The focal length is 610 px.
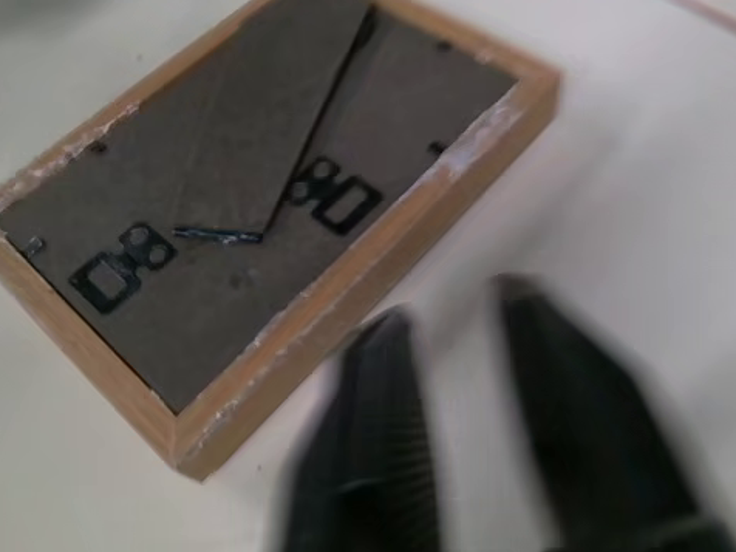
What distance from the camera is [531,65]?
0.645 ft

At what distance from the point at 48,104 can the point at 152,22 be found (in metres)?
0.06

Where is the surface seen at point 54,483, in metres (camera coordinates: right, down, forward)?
(-0.088, 0.058, 0.176)

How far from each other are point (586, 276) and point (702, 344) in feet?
0.12

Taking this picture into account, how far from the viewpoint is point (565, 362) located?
0.07 m

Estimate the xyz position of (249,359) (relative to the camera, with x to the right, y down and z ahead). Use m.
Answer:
(-0.031, 0.022, 0.163)

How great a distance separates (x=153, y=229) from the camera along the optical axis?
0.19 meters

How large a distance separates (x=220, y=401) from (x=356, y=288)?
4.7 cm

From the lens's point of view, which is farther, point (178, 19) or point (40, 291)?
point (178, 19)

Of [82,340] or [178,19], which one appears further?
[178,19]

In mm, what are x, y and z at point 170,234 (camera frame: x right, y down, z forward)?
(-58, -12, 185)

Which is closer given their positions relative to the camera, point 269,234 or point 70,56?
point 269,234

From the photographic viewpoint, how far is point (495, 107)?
192 mm

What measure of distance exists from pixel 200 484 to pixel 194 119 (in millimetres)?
115

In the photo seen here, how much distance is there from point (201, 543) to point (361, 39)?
167 millimetres

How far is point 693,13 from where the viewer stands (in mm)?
229

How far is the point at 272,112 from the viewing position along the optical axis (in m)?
0.20

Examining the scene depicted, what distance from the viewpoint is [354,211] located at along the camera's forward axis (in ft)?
0.59

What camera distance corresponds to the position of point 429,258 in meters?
0.20

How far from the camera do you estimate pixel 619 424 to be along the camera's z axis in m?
0.07

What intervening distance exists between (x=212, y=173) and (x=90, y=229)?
0.04 meters
